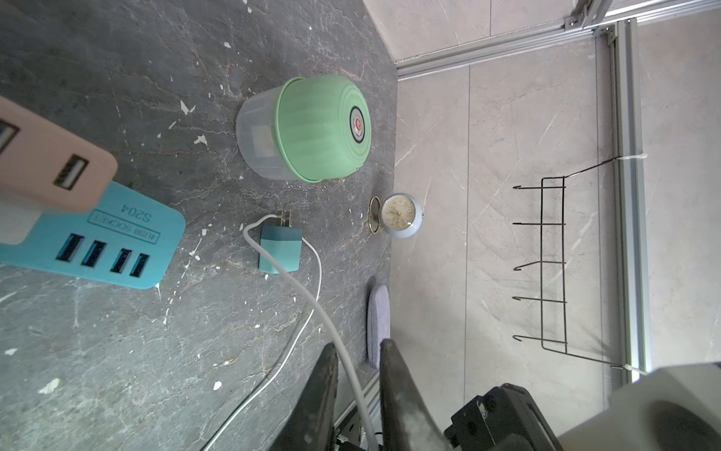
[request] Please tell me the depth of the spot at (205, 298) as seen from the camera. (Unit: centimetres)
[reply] 21.4 centimetres.
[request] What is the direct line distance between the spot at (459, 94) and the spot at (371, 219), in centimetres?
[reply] 40.9 centimetres.
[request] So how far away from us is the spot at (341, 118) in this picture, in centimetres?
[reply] 19.9 centimetres.
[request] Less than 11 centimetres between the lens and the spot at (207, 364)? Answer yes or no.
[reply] No.
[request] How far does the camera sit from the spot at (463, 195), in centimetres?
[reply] 63.6 centimetres.
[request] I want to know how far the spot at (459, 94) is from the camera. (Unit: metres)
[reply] 0.661 metres.
